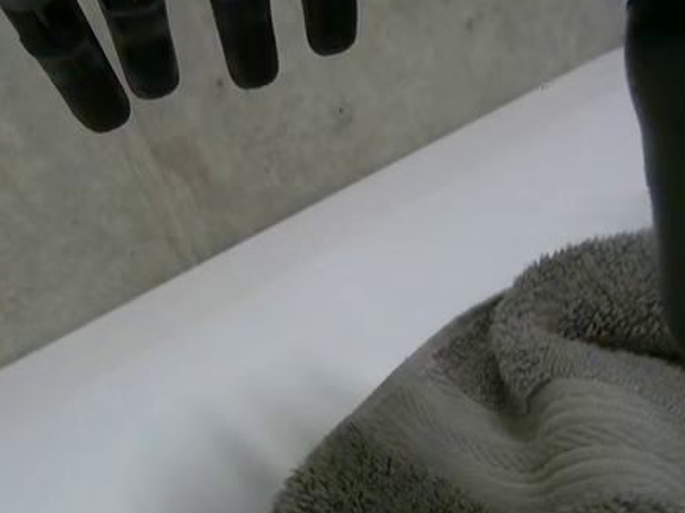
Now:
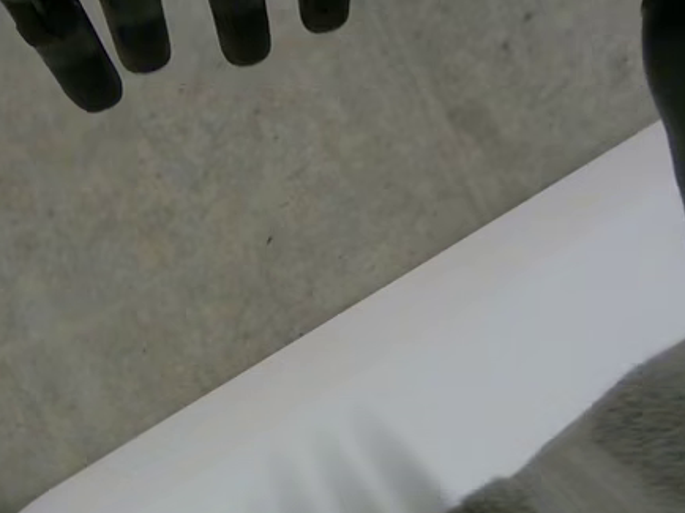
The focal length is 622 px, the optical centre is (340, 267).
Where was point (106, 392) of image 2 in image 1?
out of view
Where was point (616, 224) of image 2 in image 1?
[283, 288]
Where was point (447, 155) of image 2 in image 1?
[148, 192]
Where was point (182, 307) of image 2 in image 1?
out of view
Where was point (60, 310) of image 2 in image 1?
out of view
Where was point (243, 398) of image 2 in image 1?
out of view
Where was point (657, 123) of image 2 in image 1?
[376, 174]
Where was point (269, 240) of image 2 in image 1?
out of view
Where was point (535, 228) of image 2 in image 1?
[224, 280]
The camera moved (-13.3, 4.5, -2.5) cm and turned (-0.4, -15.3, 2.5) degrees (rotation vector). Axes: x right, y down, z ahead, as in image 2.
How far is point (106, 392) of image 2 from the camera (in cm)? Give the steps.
Match in image 1: out of view, so can't triangulate
Depth by eye ≈ 58.5 cm
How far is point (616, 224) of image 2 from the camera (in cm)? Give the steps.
Match in image 1: (283, 288)
Lens distortion: small
Corrected for the turn = (283, 288) rotated by (0.4, 15.3, -2.5) degrees = (451, 283)
Shift in x = 451 - 616 = -165 px
Pixels from centre = 451 - 340 = 111 px
Depth = (focal length × move right - pixels from centre × move ahead) / shift = (622 × (-13.3) - 111 × (-2.5)) / (-165) = (-8272.6 - (-277.5)) / (-165) = -7995.1 / (-165) = 48.5 cm
